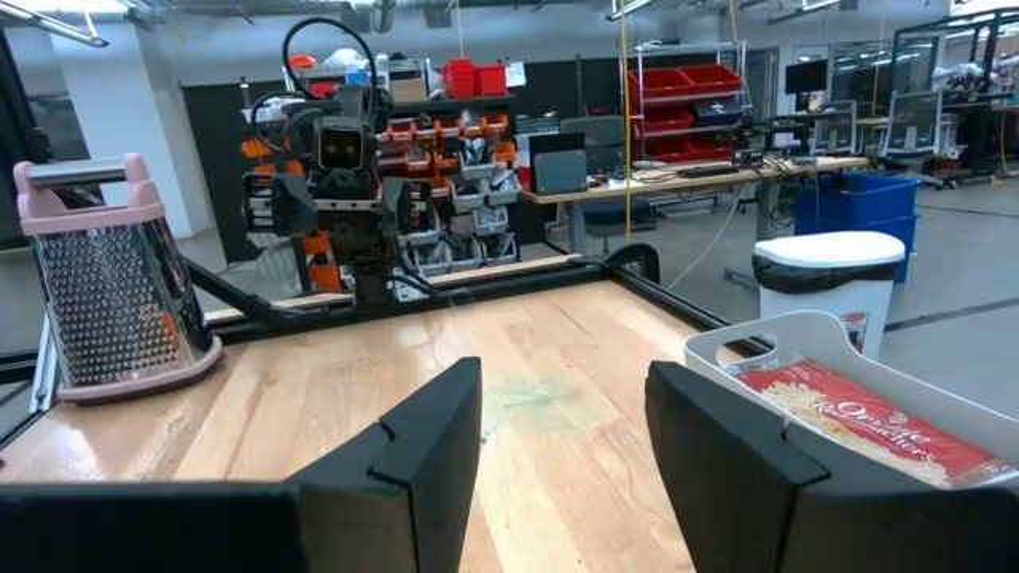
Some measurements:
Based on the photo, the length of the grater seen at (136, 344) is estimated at 24.8 cm.
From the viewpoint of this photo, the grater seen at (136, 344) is 55.6 cm away.
